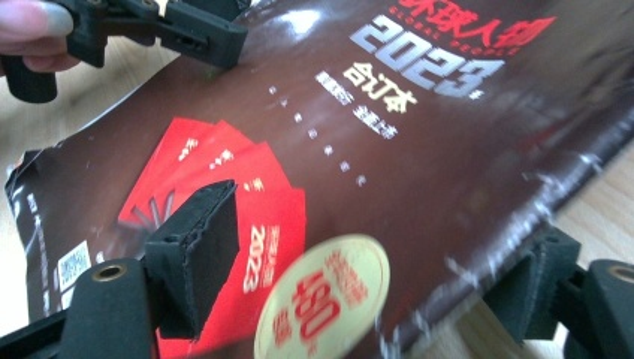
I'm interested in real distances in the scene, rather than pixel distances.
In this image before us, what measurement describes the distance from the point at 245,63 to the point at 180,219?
0.14m

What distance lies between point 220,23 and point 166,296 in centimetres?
14.7

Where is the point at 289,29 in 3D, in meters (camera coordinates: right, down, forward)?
(-0.016, -0.087, 0.189)

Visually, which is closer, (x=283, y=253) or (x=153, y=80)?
(x=283, y=253)

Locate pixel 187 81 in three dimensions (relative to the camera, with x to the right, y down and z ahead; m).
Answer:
(-0.079, -0.060, 0.199)

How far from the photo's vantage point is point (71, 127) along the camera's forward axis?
22.1 cm

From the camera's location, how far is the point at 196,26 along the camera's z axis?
0.16 metres

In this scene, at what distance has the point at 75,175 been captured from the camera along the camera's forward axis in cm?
18.7

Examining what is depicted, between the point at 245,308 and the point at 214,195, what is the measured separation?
59 mm

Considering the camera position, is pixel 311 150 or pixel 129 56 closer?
pixel 311 150

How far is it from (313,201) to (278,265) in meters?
0.03

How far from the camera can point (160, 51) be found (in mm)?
235

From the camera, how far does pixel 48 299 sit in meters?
0.14

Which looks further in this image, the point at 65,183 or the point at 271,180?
the point at 65,183

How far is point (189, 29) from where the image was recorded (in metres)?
0.17

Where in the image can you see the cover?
(417, 150)

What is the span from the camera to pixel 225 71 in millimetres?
191

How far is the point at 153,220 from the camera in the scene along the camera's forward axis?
0.15 meters
